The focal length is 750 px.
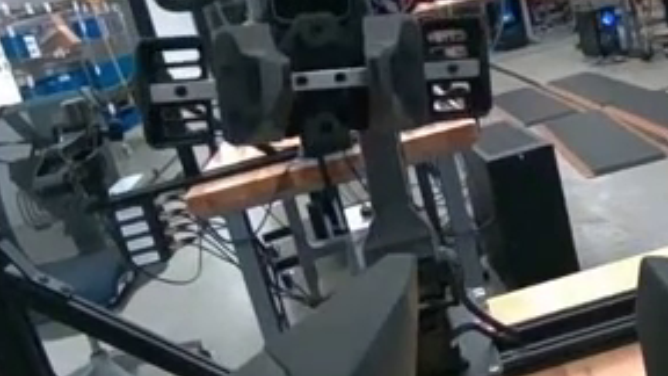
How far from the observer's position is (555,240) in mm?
2410

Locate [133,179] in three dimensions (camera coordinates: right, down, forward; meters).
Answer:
(-0.548, -0.025, 2.196)

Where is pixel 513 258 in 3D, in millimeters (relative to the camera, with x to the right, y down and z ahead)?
(600, 234, 2402)

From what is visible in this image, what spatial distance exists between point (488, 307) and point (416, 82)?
0.461 meters

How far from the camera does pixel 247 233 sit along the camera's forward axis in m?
1.994

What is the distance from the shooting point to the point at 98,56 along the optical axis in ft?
16.066

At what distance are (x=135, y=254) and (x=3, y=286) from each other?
147.0 centimetres

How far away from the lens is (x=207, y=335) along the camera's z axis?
9.188 feet

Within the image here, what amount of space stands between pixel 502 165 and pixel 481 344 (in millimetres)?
1683

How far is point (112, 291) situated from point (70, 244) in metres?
0.239

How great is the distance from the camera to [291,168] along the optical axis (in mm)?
1925

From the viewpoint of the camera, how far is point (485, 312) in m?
0.744

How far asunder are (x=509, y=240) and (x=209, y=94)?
2057mm

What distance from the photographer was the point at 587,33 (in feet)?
17.924

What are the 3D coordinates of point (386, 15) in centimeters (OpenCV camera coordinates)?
(3.0, -9.6, 40.8)

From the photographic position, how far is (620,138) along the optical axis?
3917mm

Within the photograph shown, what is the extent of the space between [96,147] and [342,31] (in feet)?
5.732

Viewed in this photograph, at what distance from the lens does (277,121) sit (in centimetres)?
40.7
